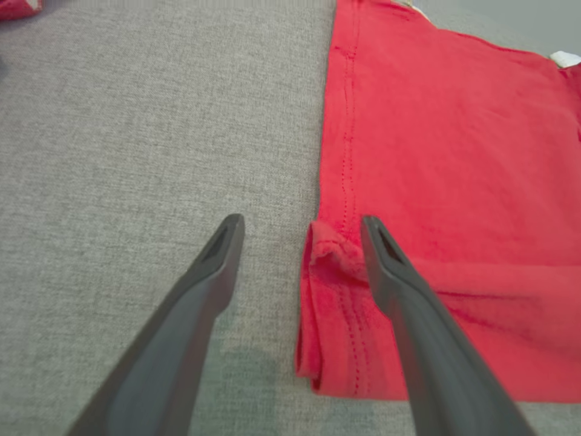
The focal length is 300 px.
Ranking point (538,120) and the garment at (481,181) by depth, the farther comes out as point (538,120).
